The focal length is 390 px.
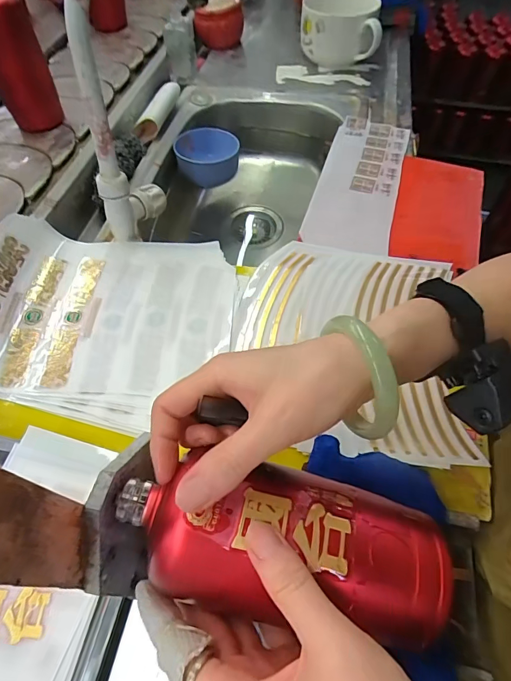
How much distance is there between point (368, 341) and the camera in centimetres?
21.2

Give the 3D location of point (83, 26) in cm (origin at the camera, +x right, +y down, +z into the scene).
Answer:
(-15.3, -27.9, 34.4)

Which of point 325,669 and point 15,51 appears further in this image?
point 15,51

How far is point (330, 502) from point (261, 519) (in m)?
0.043

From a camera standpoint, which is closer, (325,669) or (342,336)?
(325,669)

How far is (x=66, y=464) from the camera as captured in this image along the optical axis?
33.2 centimetres

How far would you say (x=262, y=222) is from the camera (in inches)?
27.39

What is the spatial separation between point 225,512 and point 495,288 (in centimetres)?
25.4

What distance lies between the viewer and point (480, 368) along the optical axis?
0.235m

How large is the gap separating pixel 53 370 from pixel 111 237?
7.88 inches

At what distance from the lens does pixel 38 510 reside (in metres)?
0.179

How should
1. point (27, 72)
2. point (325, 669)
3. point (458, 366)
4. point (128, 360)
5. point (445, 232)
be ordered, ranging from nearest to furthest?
point (325, 669) → point (458, 366) → point (128, 360) → point (445, 232) → point (27, 72)

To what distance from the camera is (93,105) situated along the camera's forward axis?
386 mm

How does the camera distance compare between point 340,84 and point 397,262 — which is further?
point 340,84

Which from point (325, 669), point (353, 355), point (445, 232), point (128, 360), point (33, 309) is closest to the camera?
point (325, 669)

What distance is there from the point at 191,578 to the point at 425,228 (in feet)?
1.561

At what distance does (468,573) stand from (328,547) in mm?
158

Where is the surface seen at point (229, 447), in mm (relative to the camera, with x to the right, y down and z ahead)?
(-13, 53, 192)

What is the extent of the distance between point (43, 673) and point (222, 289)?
35.7cm

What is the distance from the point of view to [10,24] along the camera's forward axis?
50.9cm

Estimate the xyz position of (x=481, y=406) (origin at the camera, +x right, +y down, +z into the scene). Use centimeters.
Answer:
(13.4, 3.9, 23.0)

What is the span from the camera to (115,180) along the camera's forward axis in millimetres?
438

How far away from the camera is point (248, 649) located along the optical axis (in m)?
0.208
